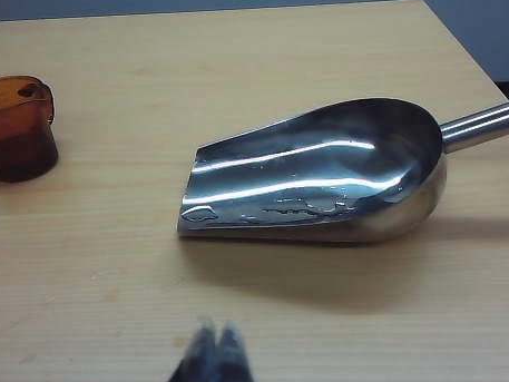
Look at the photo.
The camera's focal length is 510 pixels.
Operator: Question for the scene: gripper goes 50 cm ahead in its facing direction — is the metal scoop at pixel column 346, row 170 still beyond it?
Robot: No
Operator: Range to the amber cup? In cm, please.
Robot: It's roughly 34.8 cm from the lens.
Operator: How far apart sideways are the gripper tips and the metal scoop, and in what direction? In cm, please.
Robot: That's 5.7 cm right.
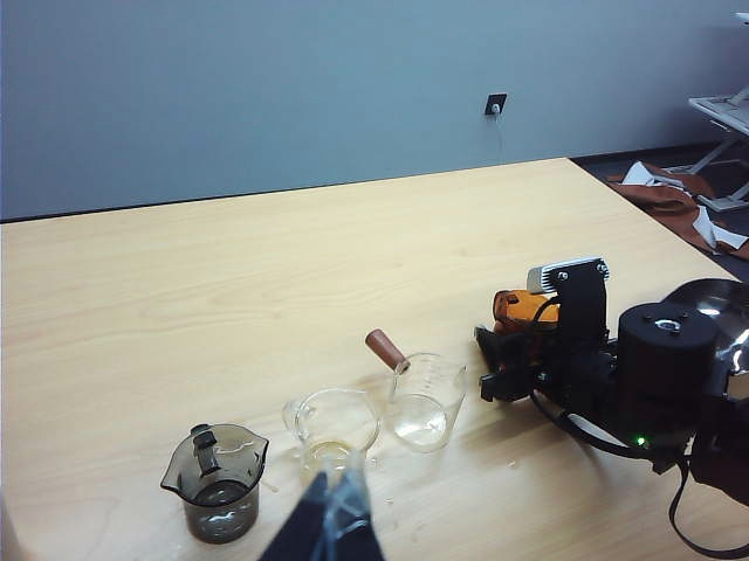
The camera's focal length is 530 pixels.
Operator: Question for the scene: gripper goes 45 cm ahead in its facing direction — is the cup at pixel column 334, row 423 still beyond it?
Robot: No
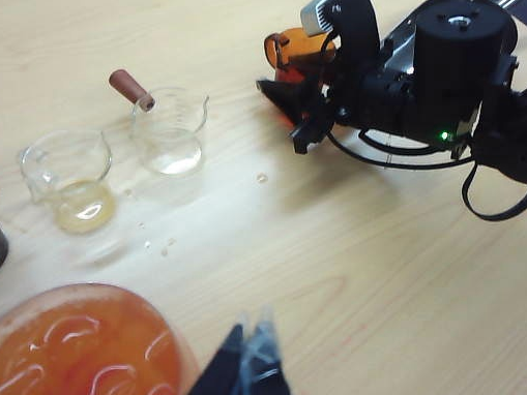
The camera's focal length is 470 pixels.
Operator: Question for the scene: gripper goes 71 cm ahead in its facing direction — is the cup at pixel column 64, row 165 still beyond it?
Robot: No
